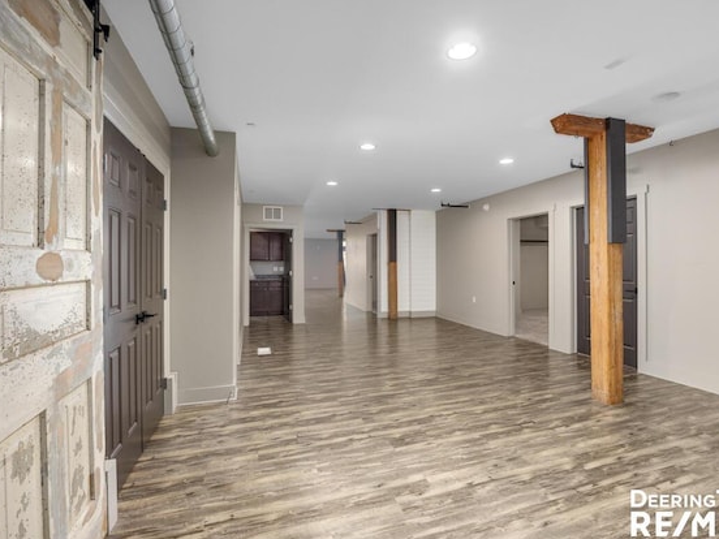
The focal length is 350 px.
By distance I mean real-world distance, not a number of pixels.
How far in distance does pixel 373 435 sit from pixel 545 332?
5263 millimetres

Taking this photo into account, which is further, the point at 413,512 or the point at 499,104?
the point at 499,104

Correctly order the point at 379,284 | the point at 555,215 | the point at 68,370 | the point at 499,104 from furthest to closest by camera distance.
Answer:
the point at 379,284 > the point at 555,215 > the point at 499,104 > the point at 68,370

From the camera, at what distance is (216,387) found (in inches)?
131

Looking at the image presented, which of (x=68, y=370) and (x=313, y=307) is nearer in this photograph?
(x=68, y=370)

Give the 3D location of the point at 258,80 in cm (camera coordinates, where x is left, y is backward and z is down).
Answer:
(71, -246, -133)

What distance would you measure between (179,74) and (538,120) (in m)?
2.91

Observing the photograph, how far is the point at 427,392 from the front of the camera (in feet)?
11.8

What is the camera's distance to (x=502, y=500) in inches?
77.4

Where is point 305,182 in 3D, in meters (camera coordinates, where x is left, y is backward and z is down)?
(0.85, -5.56, -1.37)

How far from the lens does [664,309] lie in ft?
12.9

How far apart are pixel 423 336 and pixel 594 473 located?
418cm

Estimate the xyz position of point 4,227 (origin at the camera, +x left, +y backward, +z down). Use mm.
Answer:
(1040, -1040, -124)

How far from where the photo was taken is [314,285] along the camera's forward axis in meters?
16.9

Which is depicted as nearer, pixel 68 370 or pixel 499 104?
pixel 68 370

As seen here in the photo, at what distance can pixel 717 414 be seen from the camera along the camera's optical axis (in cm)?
302

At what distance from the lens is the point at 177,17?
152 centimetres

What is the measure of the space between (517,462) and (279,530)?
5.08 ft

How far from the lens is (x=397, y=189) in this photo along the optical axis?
6.14 meters

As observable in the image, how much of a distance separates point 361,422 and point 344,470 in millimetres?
686

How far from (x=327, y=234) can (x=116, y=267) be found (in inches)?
552

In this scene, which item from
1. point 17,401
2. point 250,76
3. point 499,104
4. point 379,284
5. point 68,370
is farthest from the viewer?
point 379,284

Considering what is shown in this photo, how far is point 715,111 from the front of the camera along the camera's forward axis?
301 centimetres
